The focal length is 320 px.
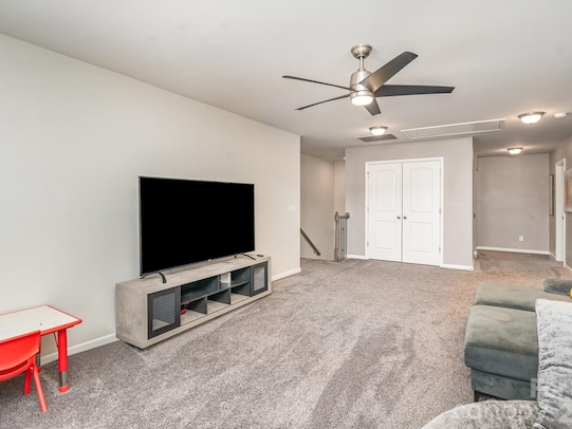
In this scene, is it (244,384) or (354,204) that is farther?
(354,204)

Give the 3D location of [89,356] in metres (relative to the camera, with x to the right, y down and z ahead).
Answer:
(-1.61, 1.17, 2.70)

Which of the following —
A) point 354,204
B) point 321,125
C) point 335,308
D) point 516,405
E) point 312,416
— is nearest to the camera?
point 516,405

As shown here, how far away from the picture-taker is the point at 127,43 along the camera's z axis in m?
2.49

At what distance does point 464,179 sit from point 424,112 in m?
2.23

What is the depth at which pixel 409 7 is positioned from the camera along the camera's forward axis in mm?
1949

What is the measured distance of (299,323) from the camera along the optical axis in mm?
3290

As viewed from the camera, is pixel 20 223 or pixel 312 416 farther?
pixel 20 223

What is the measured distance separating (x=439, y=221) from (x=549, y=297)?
359cm

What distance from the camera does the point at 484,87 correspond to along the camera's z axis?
3.25 metres

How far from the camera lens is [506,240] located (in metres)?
7.87

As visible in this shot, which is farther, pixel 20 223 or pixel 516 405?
pixel 20 223

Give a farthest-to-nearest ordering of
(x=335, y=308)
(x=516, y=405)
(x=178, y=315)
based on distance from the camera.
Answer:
1. (x=335, y=308)
2. (x=178, y=315)
3. (x=516, y=405)

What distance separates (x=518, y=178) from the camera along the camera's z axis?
7702 millimetres

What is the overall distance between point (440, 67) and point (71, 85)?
3176mm

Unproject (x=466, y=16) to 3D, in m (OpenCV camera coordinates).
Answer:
(1.19, -1.30, 2.03)

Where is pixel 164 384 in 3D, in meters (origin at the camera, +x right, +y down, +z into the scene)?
(-0.84, 1.18, 2.26)

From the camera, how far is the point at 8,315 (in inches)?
91.6

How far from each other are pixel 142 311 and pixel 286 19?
2.52 m

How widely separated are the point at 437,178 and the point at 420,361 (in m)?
4.41

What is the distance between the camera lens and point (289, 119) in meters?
4.59

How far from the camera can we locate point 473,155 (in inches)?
232

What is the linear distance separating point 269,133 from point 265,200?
40.9 inches
